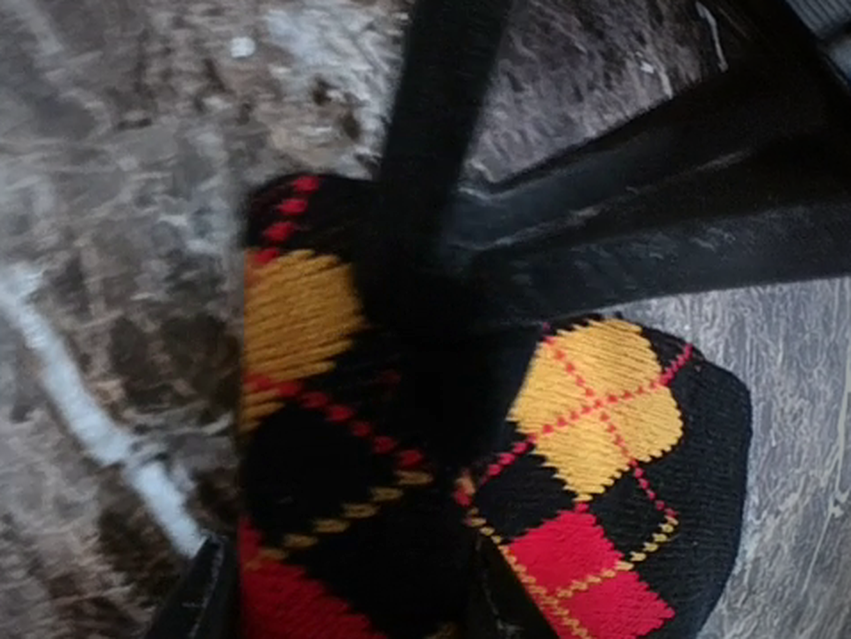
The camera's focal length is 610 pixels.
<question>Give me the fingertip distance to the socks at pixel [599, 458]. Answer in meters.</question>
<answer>0.054</answer>
